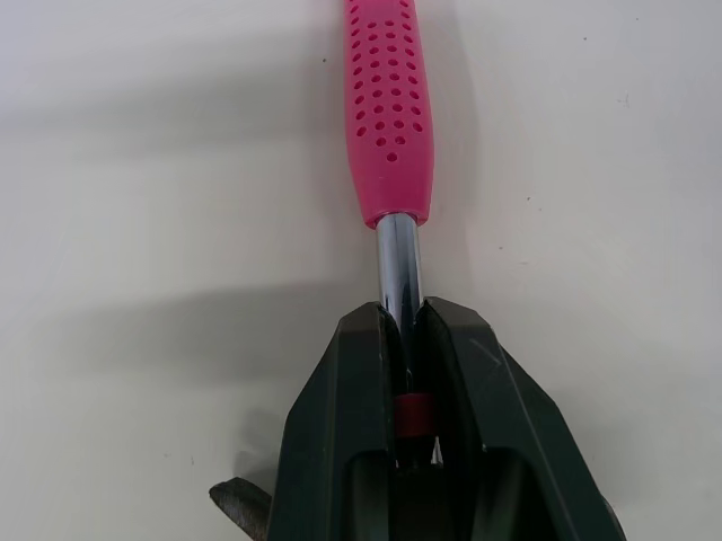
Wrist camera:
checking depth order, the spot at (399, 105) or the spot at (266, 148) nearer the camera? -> The spot at (399, 105) is closest.
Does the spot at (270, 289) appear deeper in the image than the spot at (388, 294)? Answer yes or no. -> Yes
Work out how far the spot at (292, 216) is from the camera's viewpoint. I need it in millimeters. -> 126 mm, roughly.
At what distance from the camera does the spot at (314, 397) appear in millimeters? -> About 66 mm.
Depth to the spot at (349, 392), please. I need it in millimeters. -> Around 63 mm.
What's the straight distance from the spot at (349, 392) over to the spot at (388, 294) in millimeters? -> It comes to 34 mm.
